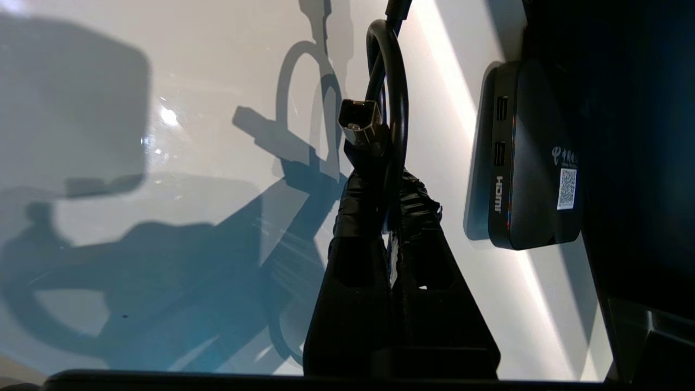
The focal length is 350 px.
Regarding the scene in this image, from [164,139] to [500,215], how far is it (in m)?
0.174

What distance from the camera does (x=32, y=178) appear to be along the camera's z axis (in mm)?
92

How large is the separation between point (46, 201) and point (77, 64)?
3.8cm

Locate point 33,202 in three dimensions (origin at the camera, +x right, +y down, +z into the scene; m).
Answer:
(-0.085, 0.001, 0.094)

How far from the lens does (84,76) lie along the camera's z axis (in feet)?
0.313

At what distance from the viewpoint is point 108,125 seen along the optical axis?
10.0cm

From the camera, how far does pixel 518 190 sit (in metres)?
0.199

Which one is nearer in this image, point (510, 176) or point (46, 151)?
point (46, 151)

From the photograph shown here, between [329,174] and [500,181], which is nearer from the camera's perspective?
[329,174]

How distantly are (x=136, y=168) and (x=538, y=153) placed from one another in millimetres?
205

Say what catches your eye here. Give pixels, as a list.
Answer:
- square plug (359, 123)
- black cable (400, 103)

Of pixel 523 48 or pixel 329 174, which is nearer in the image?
pixel 329 174

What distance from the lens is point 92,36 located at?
0.311ft

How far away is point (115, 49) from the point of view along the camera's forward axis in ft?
0.322

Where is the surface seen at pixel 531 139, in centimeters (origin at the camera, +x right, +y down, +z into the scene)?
(10.7, -3.4, 20.2)

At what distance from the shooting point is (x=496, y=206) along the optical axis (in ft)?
0.660

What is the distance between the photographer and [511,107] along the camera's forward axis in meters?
0.197

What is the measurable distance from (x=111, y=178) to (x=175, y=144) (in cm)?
2.1
